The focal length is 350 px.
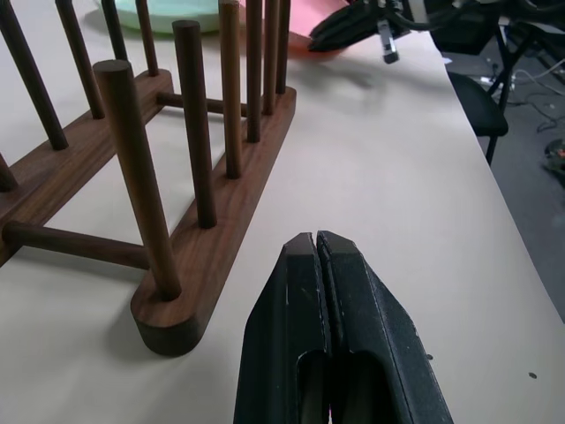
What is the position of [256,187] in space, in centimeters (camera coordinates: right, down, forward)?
(-1.4, -1.3, 17.8)

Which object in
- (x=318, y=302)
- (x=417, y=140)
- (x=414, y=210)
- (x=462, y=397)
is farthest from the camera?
(x=417, y=140)

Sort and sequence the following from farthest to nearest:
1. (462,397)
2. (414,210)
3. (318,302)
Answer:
(414,210) → (462,397) → (318,302)

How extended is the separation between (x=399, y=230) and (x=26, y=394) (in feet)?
0.539

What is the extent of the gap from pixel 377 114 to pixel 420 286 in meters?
0.172

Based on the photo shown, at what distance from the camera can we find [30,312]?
128 mm

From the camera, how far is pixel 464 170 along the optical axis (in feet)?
0.750

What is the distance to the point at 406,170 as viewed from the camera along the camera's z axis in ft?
0.728

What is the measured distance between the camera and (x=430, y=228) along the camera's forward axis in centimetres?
18.1

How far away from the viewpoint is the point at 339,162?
0.222 m

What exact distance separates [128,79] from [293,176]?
5.52 inches

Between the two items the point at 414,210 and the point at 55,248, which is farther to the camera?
the point at 414,210

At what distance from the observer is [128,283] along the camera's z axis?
14.1 centimetres

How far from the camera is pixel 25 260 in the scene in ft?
0.481

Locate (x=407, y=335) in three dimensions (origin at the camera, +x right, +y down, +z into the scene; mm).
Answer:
(23, 22, 64)

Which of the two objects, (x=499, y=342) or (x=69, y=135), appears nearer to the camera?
(x=499, y=342)

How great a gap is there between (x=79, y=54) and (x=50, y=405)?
0.572 feet

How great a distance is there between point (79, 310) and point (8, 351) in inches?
0.93

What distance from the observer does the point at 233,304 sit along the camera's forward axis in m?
0.138

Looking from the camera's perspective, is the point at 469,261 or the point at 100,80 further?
the point at 469,261

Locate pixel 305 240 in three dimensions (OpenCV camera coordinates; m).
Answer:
(0.005, 0.007, 0.089)

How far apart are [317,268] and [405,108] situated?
0.849 feet

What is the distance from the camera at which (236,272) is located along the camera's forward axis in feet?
0.492
